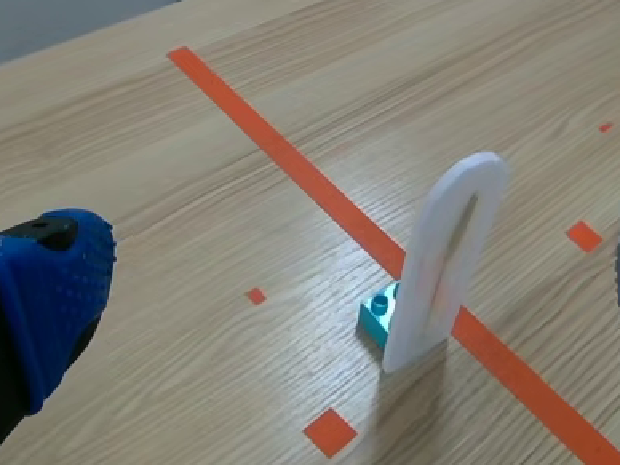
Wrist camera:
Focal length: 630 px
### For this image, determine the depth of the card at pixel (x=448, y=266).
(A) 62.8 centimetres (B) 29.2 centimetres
B

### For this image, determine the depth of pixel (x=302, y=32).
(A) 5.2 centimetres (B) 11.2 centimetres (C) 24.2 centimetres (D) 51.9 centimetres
D

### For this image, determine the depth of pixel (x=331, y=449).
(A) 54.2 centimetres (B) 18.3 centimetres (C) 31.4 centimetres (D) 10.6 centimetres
C

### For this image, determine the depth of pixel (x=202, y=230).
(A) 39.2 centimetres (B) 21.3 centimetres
A

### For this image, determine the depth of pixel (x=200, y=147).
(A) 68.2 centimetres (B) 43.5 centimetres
B

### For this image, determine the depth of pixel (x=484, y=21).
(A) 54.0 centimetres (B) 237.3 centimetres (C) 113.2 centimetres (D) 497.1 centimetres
A

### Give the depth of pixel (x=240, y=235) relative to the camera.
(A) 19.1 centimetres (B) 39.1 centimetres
B

